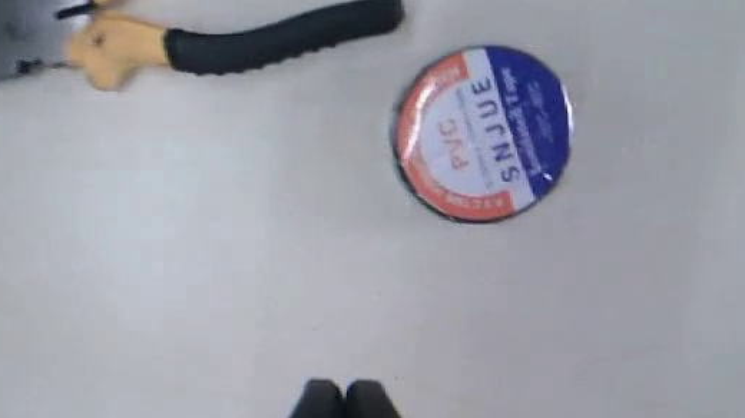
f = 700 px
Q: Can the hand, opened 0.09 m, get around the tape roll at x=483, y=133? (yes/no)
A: yes
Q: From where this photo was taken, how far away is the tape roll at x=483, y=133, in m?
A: 0.210
